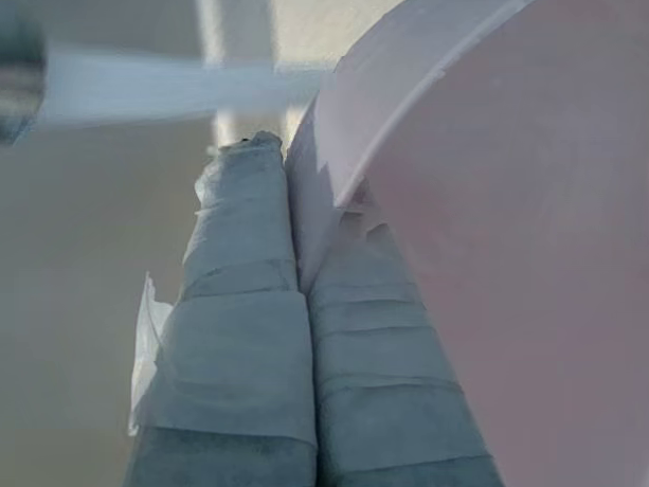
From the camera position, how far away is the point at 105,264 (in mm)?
444

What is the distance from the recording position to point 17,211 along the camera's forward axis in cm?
40.5

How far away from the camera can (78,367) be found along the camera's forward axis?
0.449 meters

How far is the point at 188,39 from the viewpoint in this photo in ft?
1.432

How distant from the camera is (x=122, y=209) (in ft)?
1.457

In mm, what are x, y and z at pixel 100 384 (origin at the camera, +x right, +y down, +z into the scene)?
(-154, 97, 459)

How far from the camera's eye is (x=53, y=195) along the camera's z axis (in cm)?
41.6

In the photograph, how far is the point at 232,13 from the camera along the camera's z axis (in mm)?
428

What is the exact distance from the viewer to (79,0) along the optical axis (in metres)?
0.395

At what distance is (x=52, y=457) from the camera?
17.74 inches
